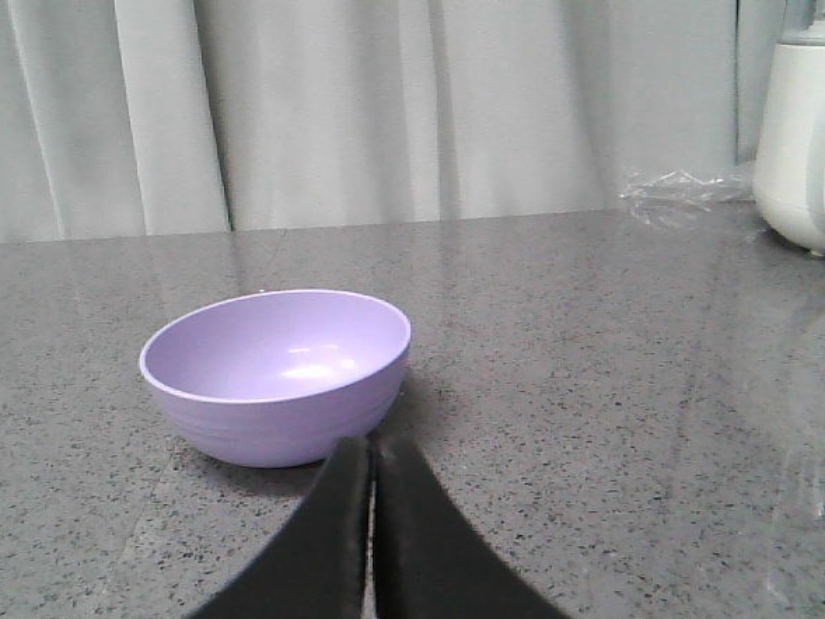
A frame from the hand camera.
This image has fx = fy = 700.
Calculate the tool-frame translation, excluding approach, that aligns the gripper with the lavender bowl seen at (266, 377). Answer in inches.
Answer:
The alignment correction needed for the lavender bowl seen at (266, 377) in the end effector's frame is 2.3 in left and 4.0 in down.
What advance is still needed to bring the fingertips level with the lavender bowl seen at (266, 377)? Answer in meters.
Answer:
Around 0.251 m forward.
